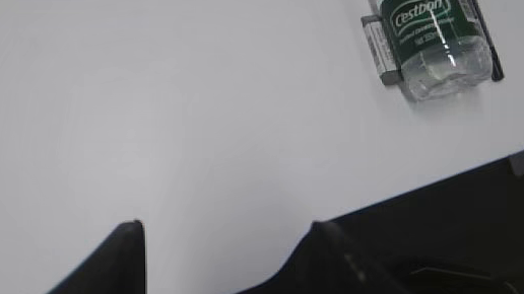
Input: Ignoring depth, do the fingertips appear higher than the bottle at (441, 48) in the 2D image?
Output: No.
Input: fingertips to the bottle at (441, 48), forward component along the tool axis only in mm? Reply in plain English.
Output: Moving straight along its axis, the tool tip reaches the level of the bottle at (441, 48) after 246 millimetres.
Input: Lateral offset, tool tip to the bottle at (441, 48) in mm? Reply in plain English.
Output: Laterally, the bottle at (441, 48) lies away from the gripper tips by 153 millimetres right.
